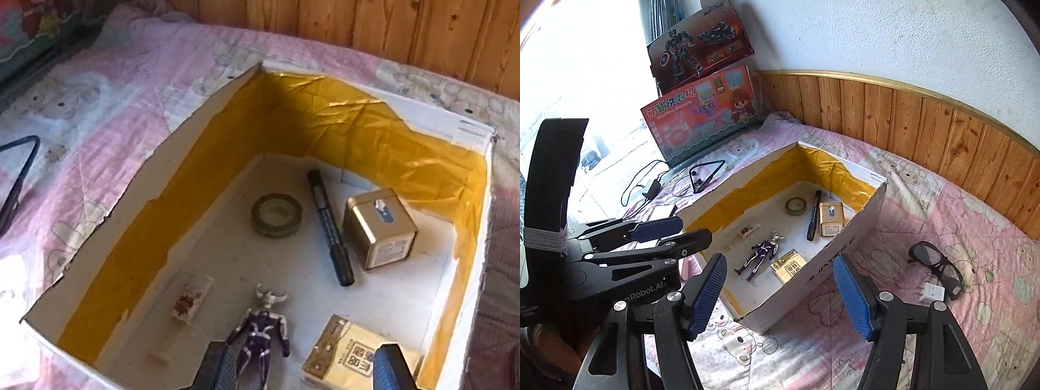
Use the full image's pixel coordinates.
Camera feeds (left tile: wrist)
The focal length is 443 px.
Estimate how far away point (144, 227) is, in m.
0.308
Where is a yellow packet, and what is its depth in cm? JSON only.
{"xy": [354, 361], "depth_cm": 30.2}
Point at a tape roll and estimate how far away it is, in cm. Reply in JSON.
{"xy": [278, 215], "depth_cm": 41.1}
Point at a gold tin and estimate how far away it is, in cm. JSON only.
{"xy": [379, 236], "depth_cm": 35.1}
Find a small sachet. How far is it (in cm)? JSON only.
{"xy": [191, 298], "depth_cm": 34.5}
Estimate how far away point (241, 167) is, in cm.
43.0
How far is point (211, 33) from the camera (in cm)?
62.3
